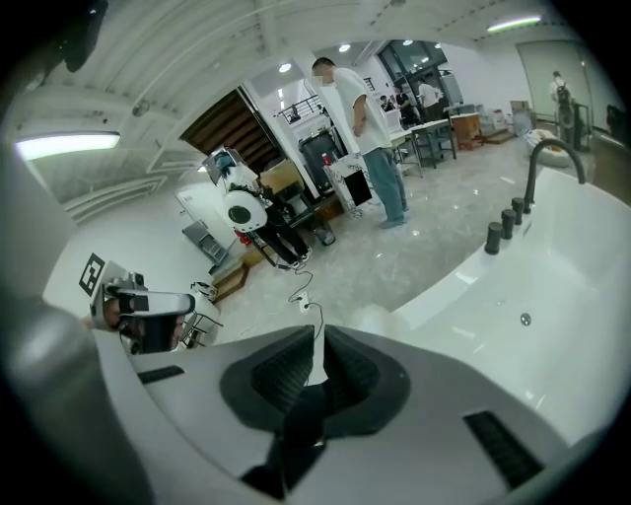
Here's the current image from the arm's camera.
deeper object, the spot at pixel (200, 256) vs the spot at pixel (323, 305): the spot at pixel (200, 256)
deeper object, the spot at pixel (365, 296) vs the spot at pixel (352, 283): the spot at pixel (352, 283)
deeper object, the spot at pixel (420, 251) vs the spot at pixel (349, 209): the spot at pixel (349, 209)
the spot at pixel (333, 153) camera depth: 1.92 m
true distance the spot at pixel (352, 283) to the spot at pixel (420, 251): 0.64 m
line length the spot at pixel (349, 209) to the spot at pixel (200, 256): 3.16 m
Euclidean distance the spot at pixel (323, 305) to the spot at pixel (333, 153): 2.03 m
